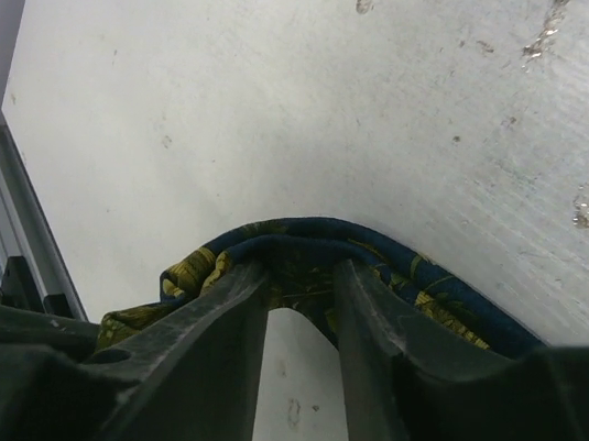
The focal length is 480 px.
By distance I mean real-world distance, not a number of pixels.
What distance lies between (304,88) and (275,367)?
0.346ft

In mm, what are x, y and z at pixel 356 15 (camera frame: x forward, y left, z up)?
(157, -21, 68)

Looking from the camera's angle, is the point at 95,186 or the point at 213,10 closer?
the point at 213,10

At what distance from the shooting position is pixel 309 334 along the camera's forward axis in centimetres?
17.1

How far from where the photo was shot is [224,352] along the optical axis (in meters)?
0.10

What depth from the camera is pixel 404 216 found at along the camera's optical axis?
0.470 ft

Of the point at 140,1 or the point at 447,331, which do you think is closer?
the point at 447,331

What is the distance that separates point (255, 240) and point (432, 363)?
82mm

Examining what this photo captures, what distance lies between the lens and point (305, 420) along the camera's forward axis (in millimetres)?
172

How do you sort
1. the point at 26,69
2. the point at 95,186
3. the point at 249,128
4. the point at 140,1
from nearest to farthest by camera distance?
the point at 249,128 → the point at 140,1 → the point at 95,186 → the point at 26,69

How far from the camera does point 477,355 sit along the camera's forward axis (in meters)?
0.07

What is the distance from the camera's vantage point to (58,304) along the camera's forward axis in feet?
1.15

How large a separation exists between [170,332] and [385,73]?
0.10m

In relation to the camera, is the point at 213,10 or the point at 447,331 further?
the point at 213,10

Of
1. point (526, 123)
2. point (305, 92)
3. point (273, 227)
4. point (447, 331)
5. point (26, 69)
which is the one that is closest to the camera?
point (447, 331)

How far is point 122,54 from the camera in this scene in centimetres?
27.9

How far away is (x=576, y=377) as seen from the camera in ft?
0.11

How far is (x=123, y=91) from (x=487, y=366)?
26.4 centimetres

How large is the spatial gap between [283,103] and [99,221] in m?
0.17

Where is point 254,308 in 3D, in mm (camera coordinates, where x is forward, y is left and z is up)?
(129, 10, -24)

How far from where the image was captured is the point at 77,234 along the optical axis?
32.4 cm

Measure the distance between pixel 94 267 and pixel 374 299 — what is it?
0.24m

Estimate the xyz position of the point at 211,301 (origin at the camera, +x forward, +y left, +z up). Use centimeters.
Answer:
(10.5, 1.8, -1.8)
